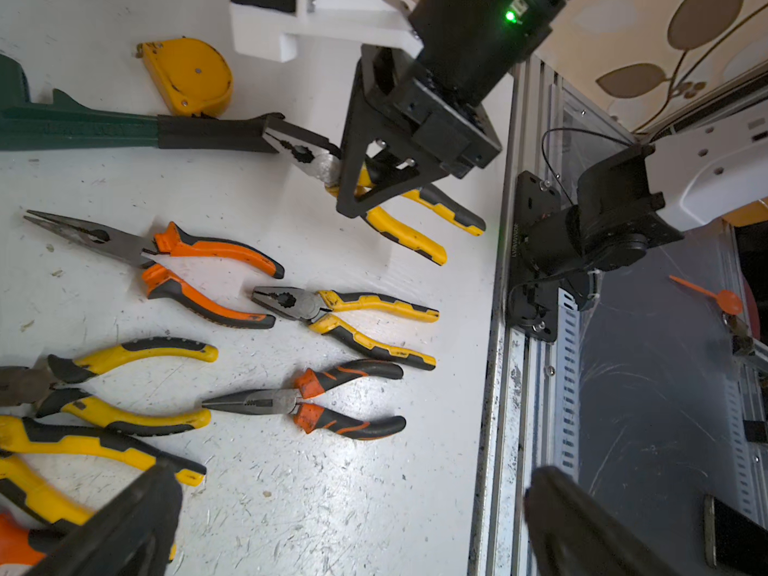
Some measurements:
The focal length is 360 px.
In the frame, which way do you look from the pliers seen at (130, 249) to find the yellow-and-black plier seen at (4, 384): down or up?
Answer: down
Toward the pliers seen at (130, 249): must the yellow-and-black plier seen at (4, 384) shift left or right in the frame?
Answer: right
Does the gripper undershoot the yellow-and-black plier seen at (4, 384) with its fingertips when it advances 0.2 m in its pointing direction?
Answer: no
